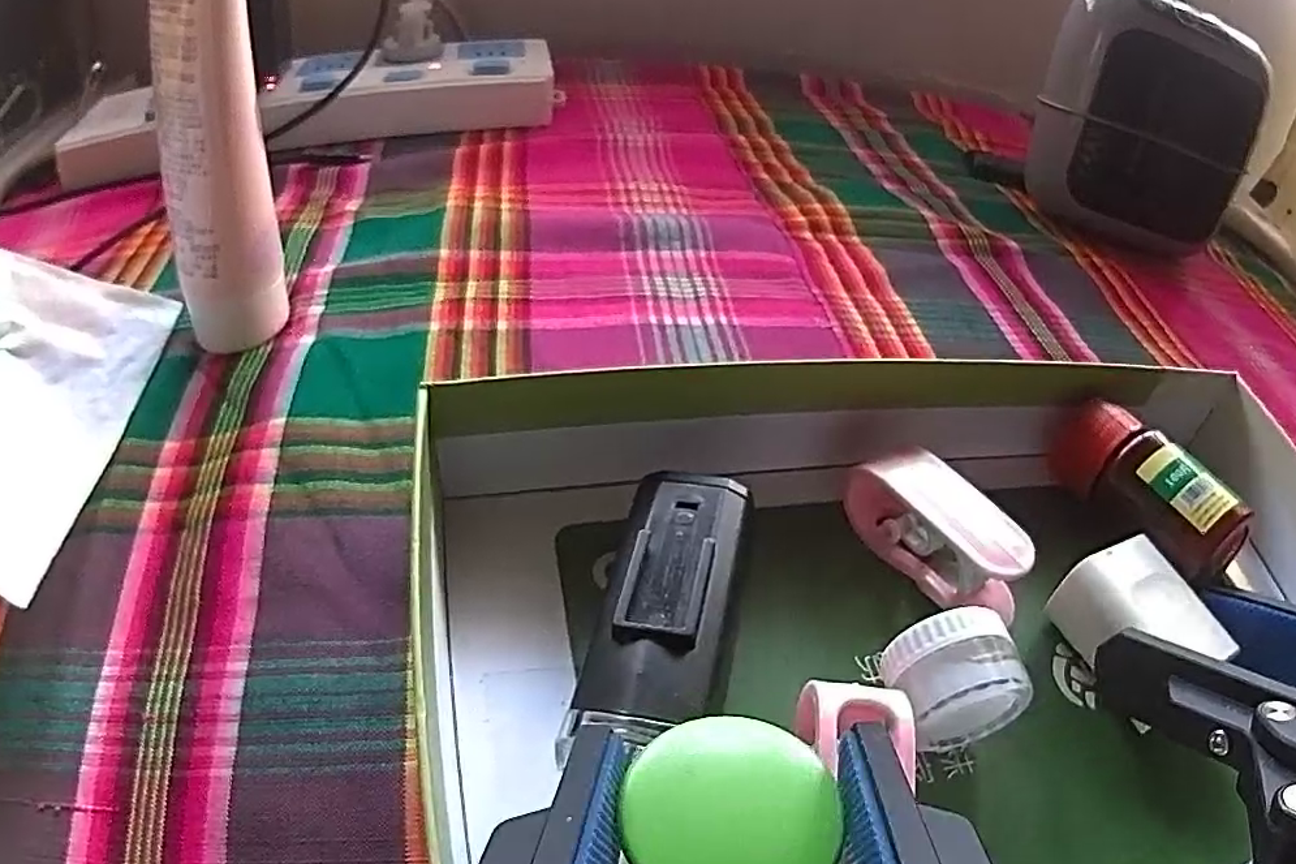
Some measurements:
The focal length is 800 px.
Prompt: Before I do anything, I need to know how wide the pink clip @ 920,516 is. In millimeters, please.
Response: Something like 26 millimetres.

